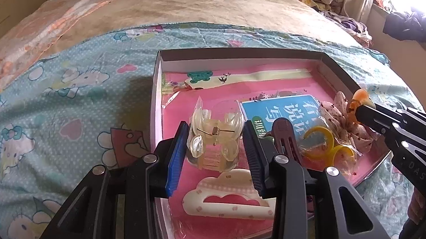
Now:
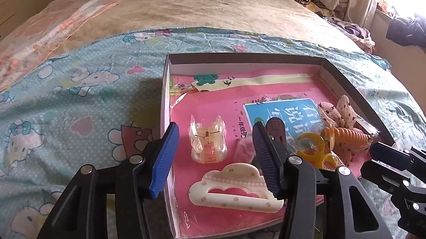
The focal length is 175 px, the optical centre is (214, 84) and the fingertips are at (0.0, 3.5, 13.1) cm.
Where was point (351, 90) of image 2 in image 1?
[352, 85]
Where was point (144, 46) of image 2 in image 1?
[136, 43]
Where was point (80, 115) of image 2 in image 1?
[70, 118]
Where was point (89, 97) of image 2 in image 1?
[78, 98]
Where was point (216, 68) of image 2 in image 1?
[210, 64]
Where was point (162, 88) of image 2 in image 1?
[153, 87]
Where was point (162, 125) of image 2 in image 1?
[152, 127]
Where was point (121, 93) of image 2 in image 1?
[110, 94]
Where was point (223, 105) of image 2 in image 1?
[218, 103]
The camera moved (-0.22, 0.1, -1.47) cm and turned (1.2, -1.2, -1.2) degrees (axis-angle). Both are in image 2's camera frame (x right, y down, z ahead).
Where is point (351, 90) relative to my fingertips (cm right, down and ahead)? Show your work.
Same point in image 1: (352, 85)
Lens distortion: too large to triangulate
Depth by eye: about 23.9 cm
Right of the camera: about 24.3 cm
Down from the camera: about 1.2 cm
From the fingertips = (right, down, depth) - fingertips = (24.3, 1.2, 23.9) - (0.0, 3.5, 13.1) = (24.3, -2.3, 10.8) cm
Would closing now pinch that exact spot? no
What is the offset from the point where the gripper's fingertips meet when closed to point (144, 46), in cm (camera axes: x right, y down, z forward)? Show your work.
Same point in image 1: (136, 43)
Lens distortion: small
With the camera's turn undone = (136, 43) rotated by (-1.2, 1.2, 1.2) degrees = (142, 46)
Disparity in x = 142 - 144 = -2 px, too small to triangulate
Depth by eye: about 31.9 cm
Right of the camera: about -13.7 cm
Down from the camera: about -7.4 cm
From the fingertips = (right, down, depth) - fingertips = (-13.7, -7.4, 31.9) - (0.0, 3.5, 13.1) = (-13.7, -10.9, 18.8) cm
Would closing now pinch that exact spot? no
